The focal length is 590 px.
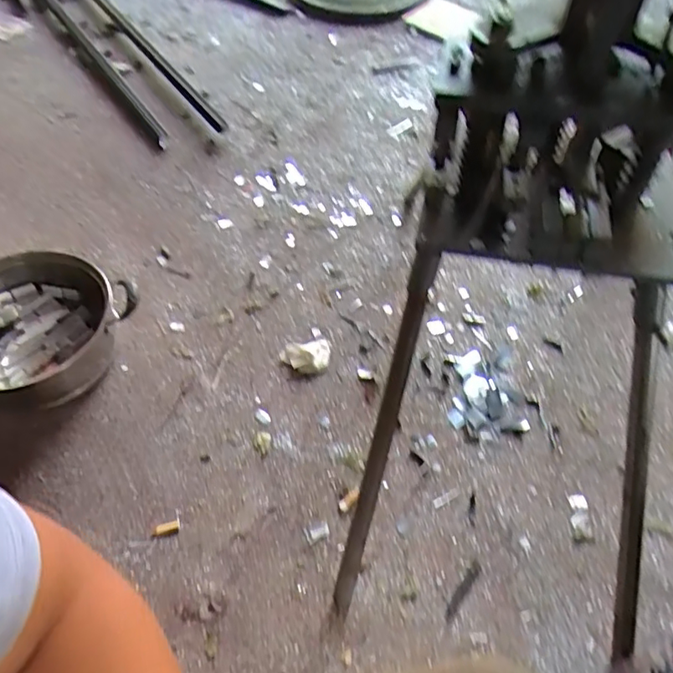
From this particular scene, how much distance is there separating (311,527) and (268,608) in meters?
0.12

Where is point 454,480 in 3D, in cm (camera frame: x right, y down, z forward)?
(17.1, 20.8, 85.0)

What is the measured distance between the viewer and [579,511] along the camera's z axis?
0.82 meters

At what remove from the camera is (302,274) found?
3.564ft

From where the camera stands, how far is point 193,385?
3.093ft

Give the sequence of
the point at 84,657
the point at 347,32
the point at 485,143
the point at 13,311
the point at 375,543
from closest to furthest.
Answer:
the point at 84,657, the point at 485,143, the point at 375,543, the point at 13,311, the point at 347,32

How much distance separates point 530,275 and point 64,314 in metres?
0.83

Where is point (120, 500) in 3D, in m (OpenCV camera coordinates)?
(-0.309, 0.234, 0.838)

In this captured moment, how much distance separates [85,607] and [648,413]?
1.947 feet

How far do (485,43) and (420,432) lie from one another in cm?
54.7

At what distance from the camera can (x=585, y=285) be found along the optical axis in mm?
1089

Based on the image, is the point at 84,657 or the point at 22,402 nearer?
the point at 84,657

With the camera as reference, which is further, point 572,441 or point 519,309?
point 519,309

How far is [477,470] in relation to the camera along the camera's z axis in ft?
2.83

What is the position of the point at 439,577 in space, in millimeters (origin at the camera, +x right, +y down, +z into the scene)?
(134, 316, 766)

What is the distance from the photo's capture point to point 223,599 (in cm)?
74.6

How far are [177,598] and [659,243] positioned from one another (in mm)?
711

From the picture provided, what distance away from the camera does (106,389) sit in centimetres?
94.7

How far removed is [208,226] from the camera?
3.889ft

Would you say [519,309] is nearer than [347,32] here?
Yes

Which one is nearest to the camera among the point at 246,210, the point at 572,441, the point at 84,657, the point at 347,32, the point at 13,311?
the point at 84,657

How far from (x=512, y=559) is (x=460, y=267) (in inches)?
21.14

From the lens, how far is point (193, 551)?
78.6 cm
